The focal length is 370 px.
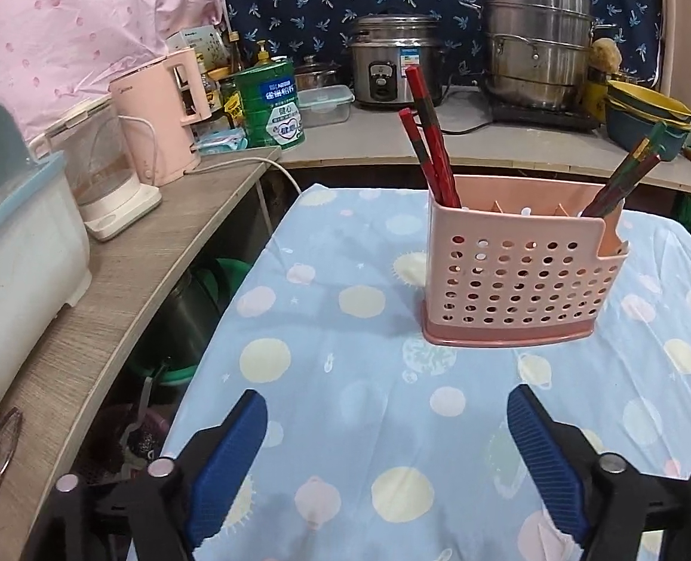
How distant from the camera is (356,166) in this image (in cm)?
69.3

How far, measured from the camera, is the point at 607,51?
0.63 m

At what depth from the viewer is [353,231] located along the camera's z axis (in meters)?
0.49

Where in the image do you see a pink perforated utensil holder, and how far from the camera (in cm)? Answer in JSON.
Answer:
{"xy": [509, 273], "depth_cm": 27.1}

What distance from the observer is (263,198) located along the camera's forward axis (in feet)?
2.51

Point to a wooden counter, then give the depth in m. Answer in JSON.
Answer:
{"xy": [145, 273], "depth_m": 0.418}

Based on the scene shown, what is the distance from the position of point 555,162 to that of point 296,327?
56.3cm

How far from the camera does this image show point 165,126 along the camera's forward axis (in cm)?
58.7

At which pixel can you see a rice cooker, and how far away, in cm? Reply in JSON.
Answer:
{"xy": [393, 61], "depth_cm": 77.6}

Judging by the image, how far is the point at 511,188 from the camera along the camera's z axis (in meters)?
0.29

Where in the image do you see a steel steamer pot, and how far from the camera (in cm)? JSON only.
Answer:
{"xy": [539, 40], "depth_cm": 58.3}

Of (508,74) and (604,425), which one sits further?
(508,74)

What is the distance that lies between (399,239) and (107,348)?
0.37 meters

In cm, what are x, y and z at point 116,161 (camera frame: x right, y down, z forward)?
(-48.8, -24.9, 63.6)

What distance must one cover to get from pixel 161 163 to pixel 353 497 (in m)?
0.64

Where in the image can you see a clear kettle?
[103, 172]

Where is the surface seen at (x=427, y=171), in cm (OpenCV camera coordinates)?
(5.3, -7.2, 23.0)

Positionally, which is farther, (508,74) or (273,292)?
(508,74)

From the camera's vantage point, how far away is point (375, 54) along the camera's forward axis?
0.78 metres

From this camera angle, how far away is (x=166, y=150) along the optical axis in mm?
609

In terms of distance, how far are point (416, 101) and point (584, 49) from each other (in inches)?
29.80

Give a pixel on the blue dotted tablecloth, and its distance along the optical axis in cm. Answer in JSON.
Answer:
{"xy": [360, 369], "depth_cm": 32.5}

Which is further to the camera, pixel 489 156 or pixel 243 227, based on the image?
pixel 243 227
